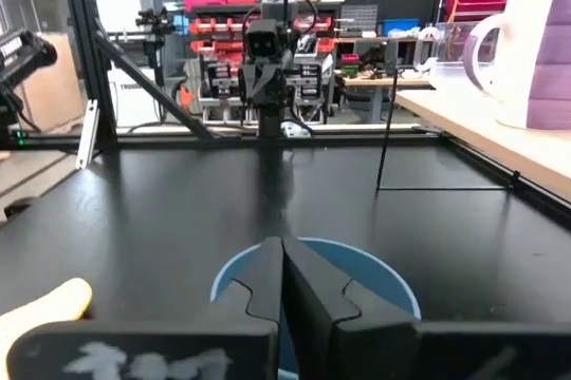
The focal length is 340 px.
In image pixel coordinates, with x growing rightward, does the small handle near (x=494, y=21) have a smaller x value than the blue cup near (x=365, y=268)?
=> no
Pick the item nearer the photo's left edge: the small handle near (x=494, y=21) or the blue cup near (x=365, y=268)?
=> the blue cup
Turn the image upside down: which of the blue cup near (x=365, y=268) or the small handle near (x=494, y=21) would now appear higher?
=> the blue cup
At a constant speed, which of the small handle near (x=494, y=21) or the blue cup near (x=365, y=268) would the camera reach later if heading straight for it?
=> the small handle
